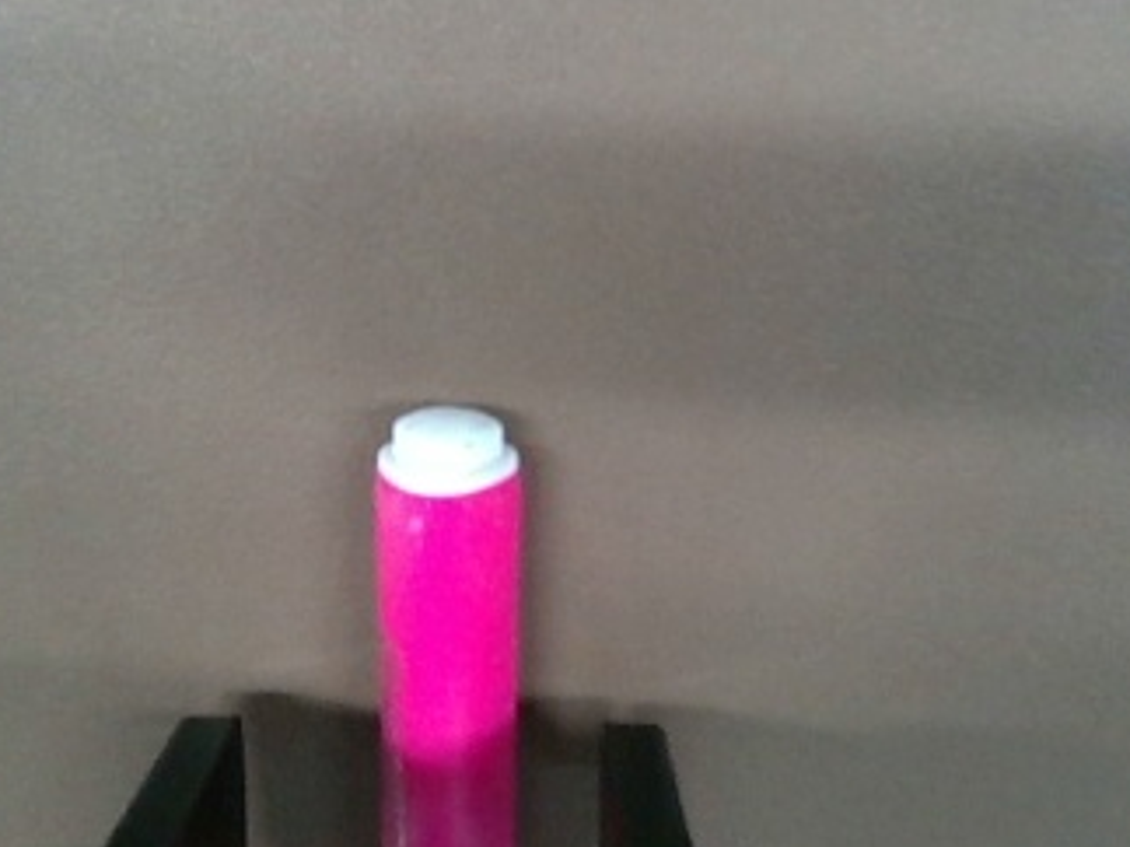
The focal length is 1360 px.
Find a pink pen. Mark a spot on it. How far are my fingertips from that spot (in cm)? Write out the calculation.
Where the fingertips would meet: pixel (430, 803), depth ≈ 16.4 cm
Pink pen: pixel (446, 505), depth ≈ 14.2 cm
Ahead = object depth - fingertip depth = 14.2 - 16.4 = -2.2 cm
Right of the fingertips ≈ 0.3 cm
Down from the fingertips ≈ -3.9 cm
Total distance = √(ahead² + right² + down²) = √((-2.2)² + 0.3² + (-3.9)²) = 4.5 cm
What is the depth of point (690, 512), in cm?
15.3
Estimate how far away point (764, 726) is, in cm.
15.9
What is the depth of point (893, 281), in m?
0.146
